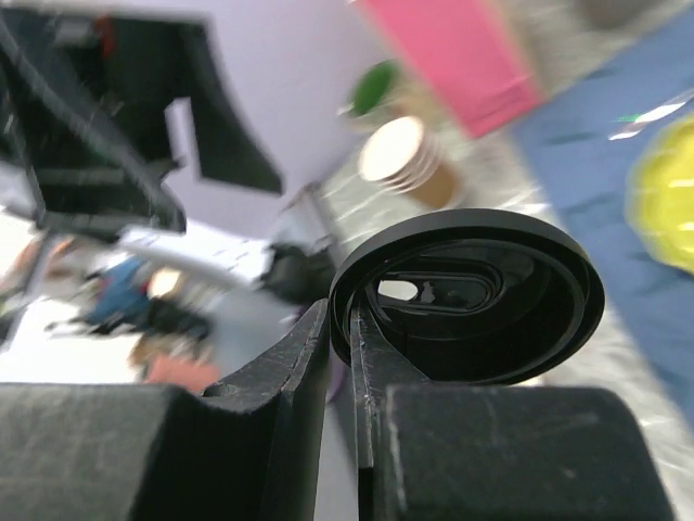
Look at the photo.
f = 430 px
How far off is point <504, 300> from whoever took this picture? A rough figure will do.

~16 centimetres

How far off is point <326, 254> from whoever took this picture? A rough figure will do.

~75 centimetres

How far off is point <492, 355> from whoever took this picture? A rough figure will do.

~17 centimetres

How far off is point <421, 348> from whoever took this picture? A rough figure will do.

~17 centimetres

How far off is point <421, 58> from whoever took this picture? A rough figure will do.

~51 centimetres

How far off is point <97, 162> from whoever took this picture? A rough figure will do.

~21 centimetres

